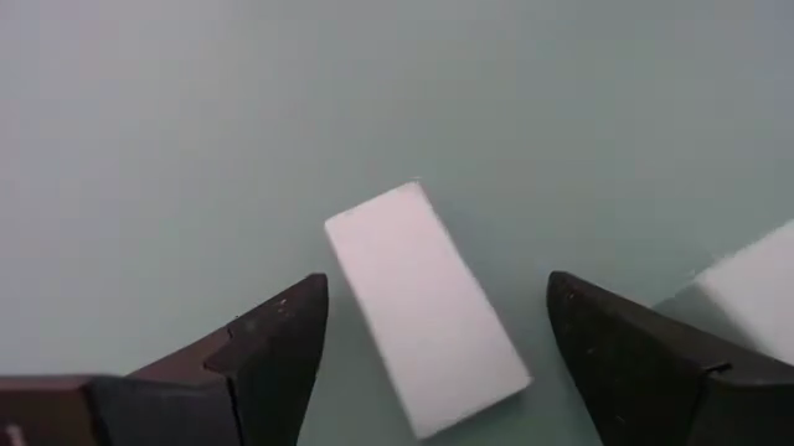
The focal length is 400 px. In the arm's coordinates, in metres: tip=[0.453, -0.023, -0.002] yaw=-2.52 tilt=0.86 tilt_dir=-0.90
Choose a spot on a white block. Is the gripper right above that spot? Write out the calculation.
White block: pixel (422, 304)
Spot straight below the gripper: (437, 296)
Error right in the picture ≈ -0.004 m
Error up in the picture ≈ -0.007 m
Picture right, in the arm's axes = (cos(yaw), sin(yaw)) = (cos(-2.52), sin(-2.52)) = (-0.813, -0.582)
Picture up, in the arm's axes = (-sin(yaw), cos(yaw)) = (0.582, -0.813)
Move = error right × picture right + error up × picture up = -0.004 × (-0.813, -0.582) + (-0.007) × (0.582, -0.813) = (-0.001, 0.008) m
Target = tip + move = (0.453, -0.023) + (-0.001, 0.008) = (0.452, -0.015) m
Length of the move = √((-0.001)² + 0.008²) = 0.008 m
Lined up (within 0.02 m)? 0.008 < 0.02, so yes
